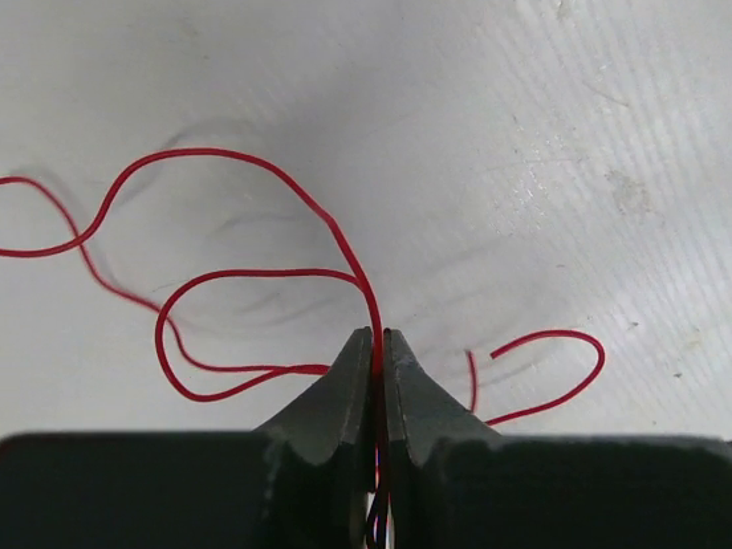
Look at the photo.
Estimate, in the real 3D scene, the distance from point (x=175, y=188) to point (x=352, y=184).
Just about 56 mm.
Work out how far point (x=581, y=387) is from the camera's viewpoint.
186 mm, roughly.
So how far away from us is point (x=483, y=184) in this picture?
Close to 154 mm.
